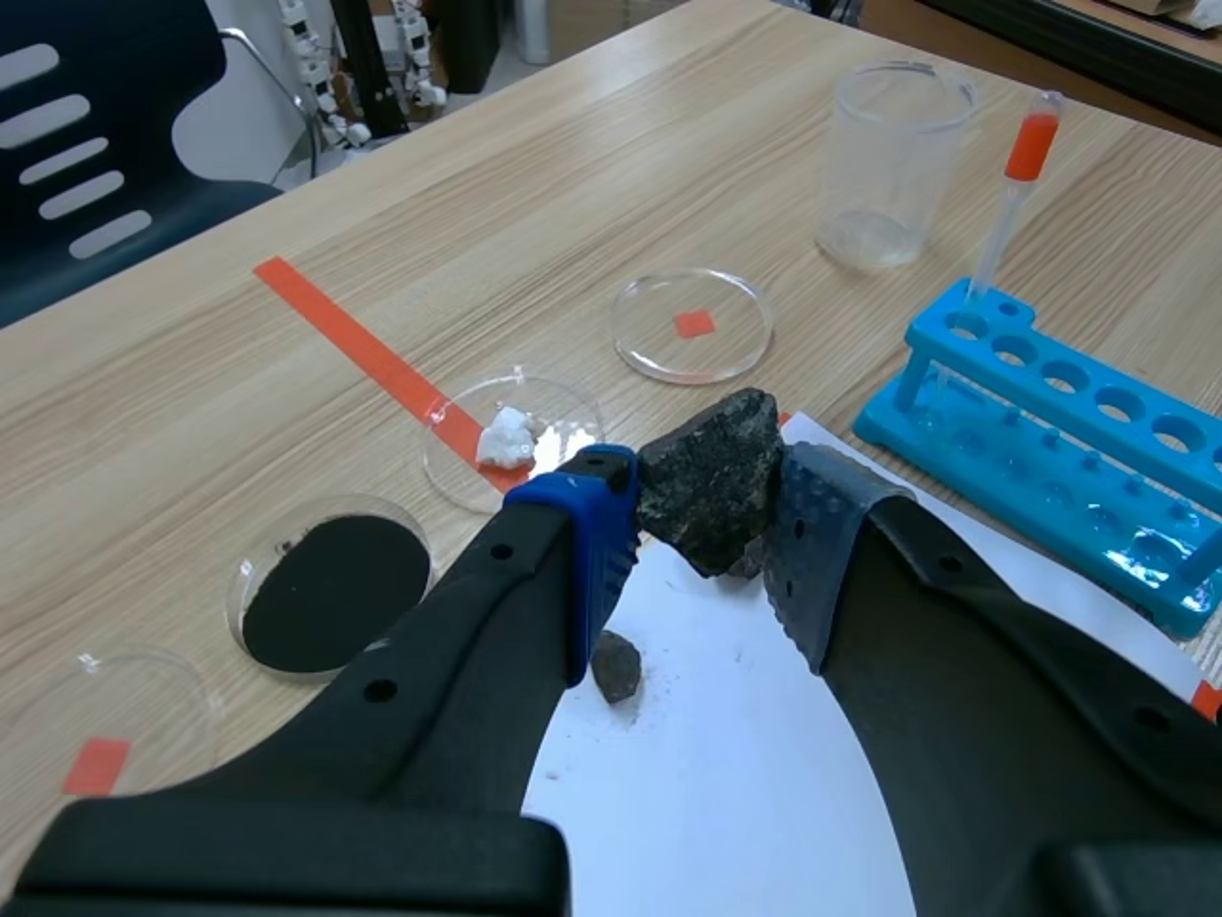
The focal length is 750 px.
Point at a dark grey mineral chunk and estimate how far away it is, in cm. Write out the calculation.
Pixel: (711, 469)
Endpoints: (639, 479), (777, 483)
Apparent span = √((777 - 639)² + (483 - 479)²) = 138 px
Real span ≈ 2.4 cm
Depth = focal length × real span / apparent span = 750 × 2.4 / 138 = 13.0 cm
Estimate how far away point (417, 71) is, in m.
1.862
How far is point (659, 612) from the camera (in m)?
0.322
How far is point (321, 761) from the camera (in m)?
0.066
